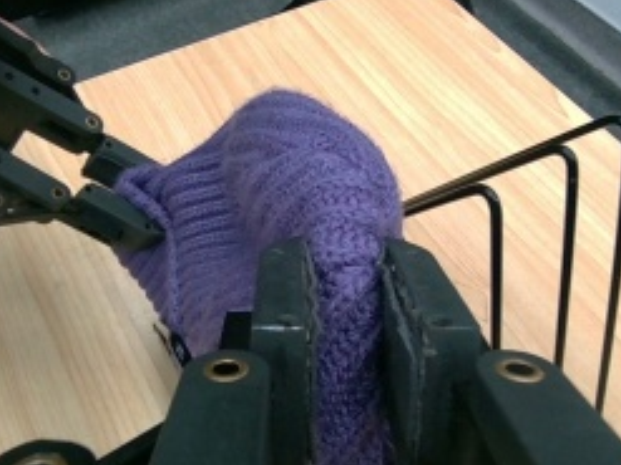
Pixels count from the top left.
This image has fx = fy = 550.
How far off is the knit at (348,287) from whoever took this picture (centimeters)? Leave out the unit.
9.5
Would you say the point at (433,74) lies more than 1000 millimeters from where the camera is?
No
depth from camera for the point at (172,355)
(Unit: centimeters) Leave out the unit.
30.7
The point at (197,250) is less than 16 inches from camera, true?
Yes
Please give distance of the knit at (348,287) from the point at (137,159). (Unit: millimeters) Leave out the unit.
164
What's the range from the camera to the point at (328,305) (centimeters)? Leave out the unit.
9.4
